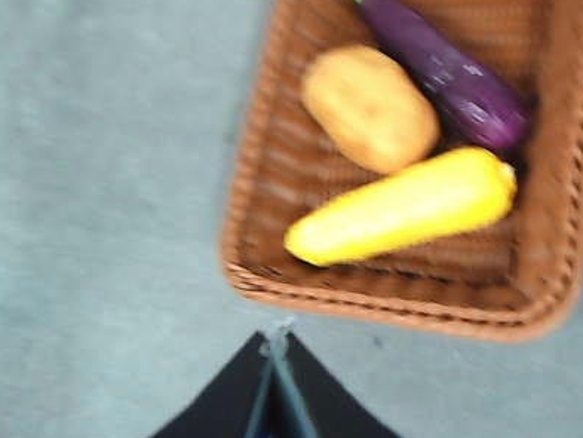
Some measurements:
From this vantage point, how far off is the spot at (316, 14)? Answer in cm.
It's roughly 44.0 centimetres from the lens.
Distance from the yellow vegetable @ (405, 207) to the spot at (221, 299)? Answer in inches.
Estimated: 5.7 inches.
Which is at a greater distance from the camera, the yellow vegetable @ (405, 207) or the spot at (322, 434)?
Farther: the yellow vegetable @ (405, 207)
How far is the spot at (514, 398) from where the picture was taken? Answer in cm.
Close to 37.3 centimetres.
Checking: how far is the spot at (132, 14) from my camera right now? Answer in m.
Its depth is about 0.542 metres.
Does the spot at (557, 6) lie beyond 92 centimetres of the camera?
No.
